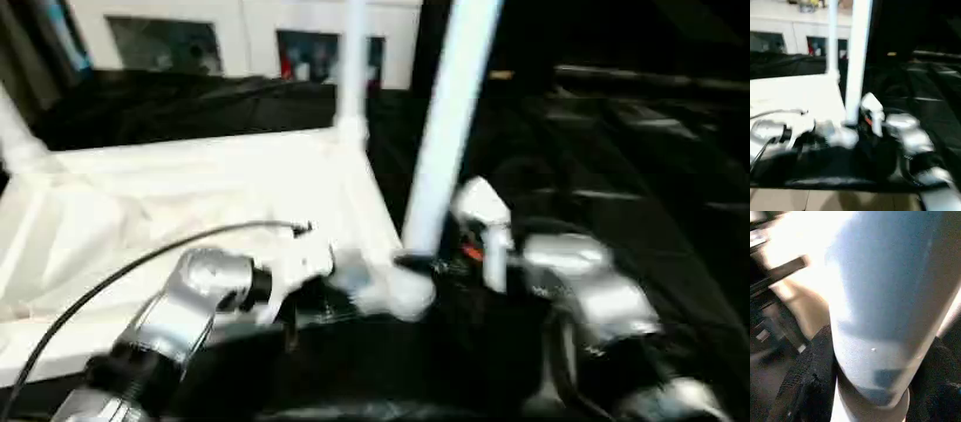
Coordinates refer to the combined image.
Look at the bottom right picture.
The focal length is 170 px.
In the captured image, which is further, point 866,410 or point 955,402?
point 866,410

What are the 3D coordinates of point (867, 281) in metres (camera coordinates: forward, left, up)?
(0.050, -0.003, 0.010)

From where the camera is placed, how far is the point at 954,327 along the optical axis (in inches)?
9.03

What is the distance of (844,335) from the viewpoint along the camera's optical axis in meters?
0.067

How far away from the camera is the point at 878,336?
0.061 meters

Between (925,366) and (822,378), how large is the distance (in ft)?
0.143

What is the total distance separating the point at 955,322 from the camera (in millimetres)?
235

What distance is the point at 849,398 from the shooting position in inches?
3.38

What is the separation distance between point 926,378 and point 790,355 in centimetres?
16.7

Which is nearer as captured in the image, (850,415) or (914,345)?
(914,345)

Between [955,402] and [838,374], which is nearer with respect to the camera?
[955,402]

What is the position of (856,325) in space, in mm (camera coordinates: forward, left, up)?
(61, 0, -3)

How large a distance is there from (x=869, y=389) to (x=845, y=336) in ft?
0.092

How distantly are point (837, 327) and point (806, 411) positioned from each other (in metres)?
0.031

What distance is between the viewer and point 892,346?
0.062 meters

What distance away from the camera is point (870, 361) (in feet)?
0.221

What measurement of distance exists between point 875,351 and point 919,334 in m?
0.017

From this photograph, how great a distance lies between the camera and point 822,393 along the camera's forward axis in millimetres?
68

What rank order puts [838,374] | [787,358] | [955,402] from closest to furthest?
[955,402], [838,374], [787,358]

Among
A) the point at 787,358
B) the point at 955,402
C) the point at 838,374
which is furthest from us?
the point at 787,358

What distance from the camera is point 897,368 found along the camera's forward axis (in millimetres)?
68

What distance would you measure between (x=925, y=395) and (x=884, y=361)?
0.024 meters

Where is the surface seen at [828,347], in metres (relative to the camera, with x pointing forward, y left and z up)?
(0.084, 0.013, -0.015)
